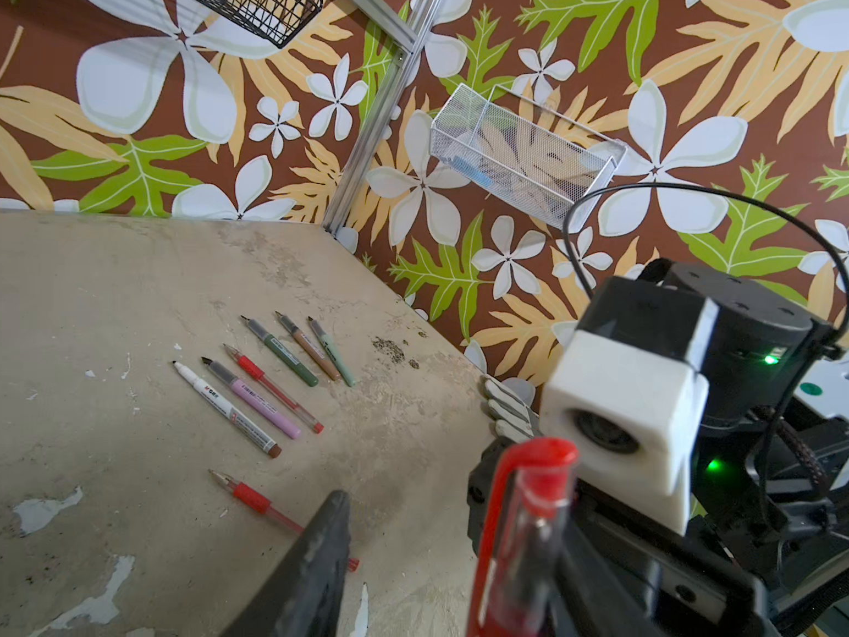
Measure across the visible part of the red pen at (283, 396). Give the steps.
True size ~ 13.8 cm
Edge pixels: (224, 343), (321, 431)
Size in pixels = sqrt((321 - 224)**2 + (431 - 343)**2) = 131 px
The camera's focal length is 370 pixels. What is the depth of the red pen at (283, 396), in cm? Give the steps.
Distance = focal length * true size / size in pixels = 370 * 13.8 / 131 = 39.0 cm
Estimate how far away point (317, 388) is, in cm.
42.8
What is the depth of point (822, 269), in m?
0.507
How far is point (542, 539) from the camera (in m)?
0.067
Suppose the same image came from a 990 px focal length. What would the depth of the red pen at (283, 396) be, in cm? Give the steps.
Distance = focal length * true size / size in pixels = 990 * 13.8 / 131 = 104.3 cm
